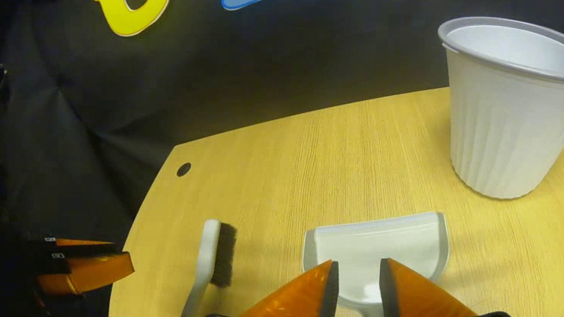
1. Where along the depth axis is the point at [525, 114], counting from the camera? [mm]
The point at [525, 114] is at a depth of 153 mm.
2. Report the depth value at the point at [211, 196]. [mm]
The depth of the point at [211, 196] is 534 mm.
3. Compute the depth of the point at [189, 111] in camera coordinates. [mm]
The picture puts the point at [189, 111] at a depth of 634 mm.
